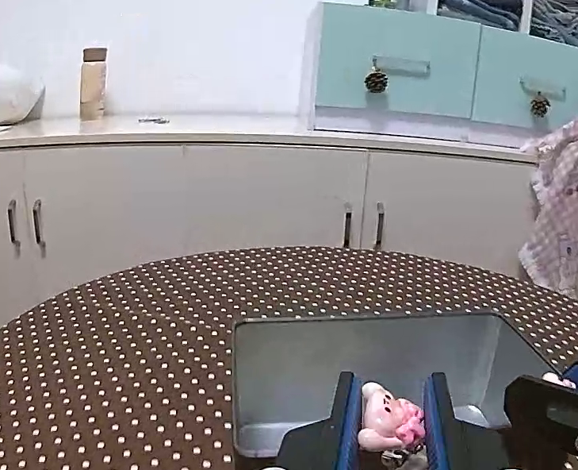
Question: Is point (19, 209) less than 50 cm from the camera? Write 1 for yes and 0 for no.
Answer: 0

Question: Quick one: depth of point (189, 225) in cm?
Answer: ~101.1 cm

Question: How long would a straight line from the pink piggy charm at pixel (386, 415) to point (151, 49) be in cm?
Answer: ~141.8 cm

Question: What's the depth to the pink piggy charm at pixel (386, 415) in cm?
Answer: ~11.4 cm

